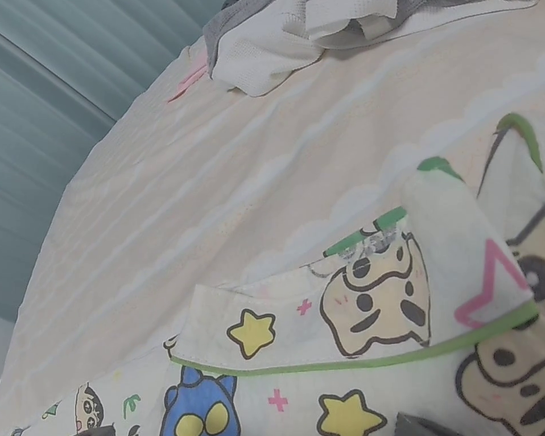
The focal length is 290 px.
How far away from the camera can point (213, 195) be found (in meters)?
0.236

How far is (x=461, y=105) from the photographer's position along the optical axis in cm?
13.9

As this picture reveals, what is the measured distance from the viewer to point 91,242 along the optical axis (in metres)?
0.396

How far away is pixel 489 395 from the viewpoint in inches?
2.54

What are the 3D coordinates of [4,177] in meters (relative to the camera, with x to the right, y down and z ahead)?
(-1.381, -0.286, 1.201)

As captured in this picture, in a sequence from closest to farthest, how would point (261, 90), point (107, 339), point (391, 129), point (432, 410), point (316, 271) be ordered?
point (432, 410) → point (316, 271) → point (391, 129) → point (107, 339) → point (261, 90)

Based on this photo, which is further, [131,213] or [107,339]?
[131,213]

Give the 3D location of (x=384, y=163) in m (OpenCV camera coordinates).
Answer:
(0.056, -0.029, 0.147)

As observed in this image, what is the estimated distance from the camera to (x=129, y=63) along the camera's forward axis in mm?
1204

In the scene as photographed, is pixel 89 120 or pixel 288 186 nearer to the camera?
pixel 288 186

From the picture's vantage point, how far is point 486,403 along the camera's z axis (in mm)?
64

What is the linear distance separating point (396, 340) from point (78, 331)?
0.319 meters

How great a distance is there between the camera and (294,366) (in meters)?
0.107

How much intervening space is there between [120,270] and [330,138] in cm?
23.2

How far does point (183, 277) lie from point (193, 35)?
1.404m

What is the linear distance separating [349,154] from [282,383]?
0.406 ft

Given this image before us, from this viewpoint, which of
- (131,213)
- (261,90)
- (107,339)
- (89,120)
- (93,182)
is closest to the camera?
(107,339)

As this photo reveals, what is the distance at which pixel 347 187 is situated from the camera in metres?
0.152

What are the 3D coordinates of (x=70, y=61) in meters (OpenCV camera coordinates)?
(-0.855, -0.734, 1.087)

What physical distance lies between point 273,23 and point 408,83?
155 mm

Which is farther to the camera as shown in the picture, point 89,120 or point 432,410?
point 89,120

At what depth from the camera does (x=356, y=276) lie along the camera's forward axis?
118 millimetres

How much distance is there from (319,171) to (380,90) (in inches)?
2.77
